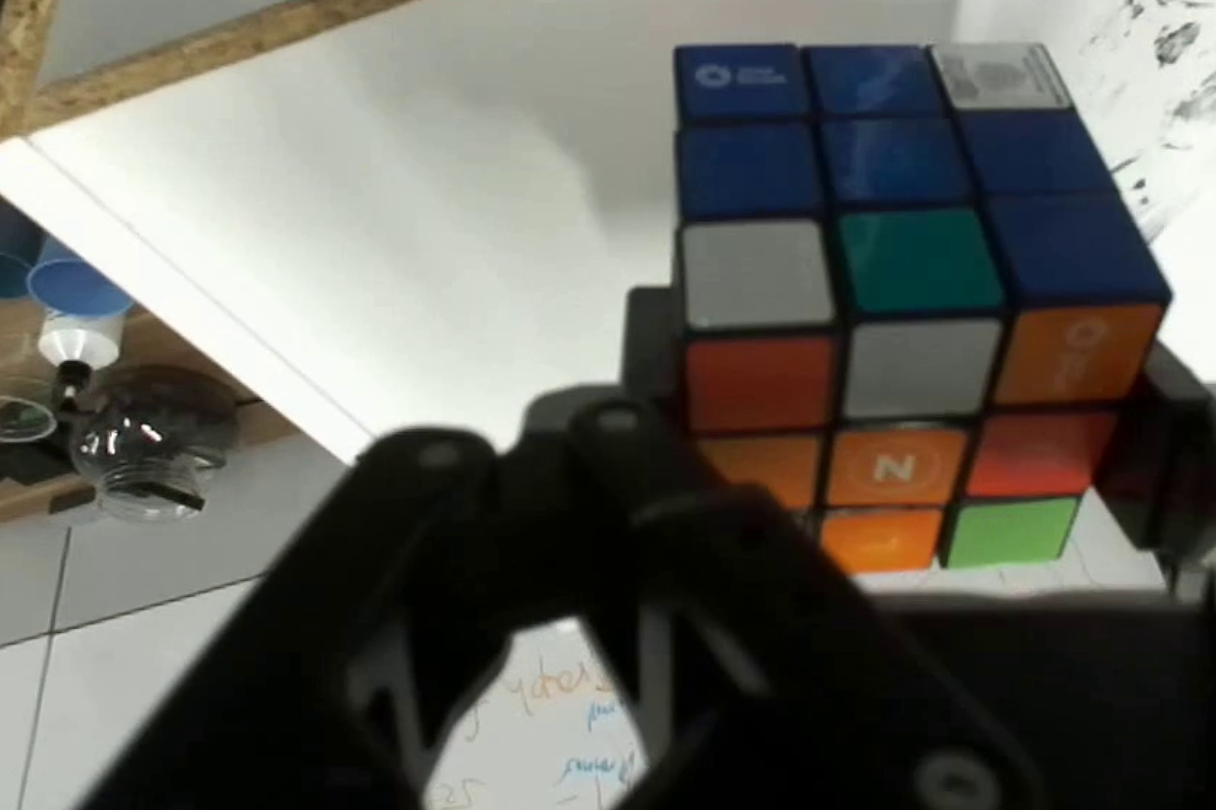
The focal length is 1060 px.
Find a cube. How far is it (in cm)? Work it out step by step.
Location: (1084, 281)
Endpoints: (1077, 197), (1082, 401)
Size in the image = √((1082 - 1077)² + (401 - 197)²) = 204 px
Physical size ≈ 2.7 cm
Depth = focal length · physical size / size in the image = 1060 · 2.7 / 204 = 14.0 cm
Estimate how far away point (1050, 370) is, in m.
0.14
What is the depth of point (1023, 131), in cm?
15.4
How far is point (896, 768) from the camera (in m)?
0.07
